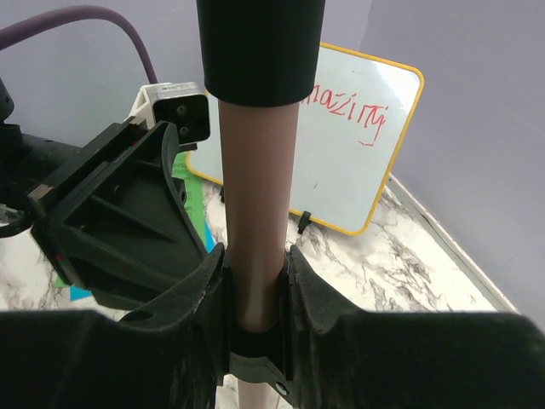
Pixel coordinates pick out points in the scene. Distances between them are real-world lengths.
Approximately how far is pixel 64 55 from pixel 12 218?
19.24 inches

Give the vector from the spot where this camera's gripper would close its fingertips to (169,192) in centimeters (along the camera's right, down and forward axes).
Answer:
(-5.2, -2.8, 3.2)

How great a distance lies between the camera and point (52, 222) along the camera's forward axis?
0.149 metres

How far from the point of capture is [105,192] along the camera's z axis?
171 mm

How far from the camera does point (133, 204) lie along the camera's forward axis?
0.584 feet

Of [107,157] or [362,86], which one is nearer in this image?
[107,157]

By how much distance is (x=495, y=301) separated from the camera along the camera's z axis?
52.5 cm

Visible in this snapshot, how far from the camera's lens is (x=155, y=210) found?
0.581 feet

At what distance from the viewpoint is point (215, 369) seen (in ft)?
0.302

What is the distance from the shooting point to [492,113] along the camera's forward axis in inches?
19.84

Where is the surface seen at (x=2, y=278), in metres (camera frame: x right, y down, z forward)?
(-0.376, 0.098, 0.454)

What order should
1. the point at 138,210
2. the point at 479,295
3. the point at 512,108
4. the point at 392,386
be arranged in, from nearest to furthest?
the point at 392,386
the point at 138,210
the point at 512,108
the point at 479,295

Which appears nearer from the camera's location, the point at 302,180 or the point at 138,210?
the point at 138,210

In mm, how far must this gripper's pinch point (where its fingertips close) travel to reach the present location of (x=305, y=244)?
415

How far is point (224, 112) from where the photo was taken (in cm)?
8.2

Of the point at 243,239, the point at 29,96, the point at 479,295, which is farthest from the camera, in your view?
the point at 29,96

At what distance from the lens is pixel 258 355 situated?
0.121m

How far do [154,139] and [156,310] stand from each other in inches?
5.85

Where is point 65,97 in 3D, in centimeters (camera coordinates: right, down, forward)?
(-37.7, -19.7, 59.5)

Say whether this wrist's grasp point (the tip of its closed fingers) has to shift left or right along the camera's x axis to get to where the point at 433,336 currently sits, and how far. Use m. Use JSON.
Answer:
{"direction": "right", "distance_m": 0.022}

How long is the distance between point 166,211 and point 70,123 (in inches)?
22.96

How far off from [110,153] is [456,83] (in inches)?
22.22

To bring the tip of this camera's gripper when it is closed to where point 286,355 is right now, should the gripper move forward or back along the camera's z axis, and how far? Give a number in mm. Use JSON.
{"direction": "back", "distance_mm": 35}

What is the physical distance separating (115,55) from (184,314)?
2.089ft

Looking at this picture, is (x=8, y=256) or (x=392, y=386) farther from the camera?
(x=8, y=256)

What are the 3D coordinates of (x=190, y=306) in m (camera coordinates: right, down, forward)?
(-0.020, 0.024, 0.080)

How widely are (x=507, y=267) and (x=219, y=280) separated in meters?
0.581
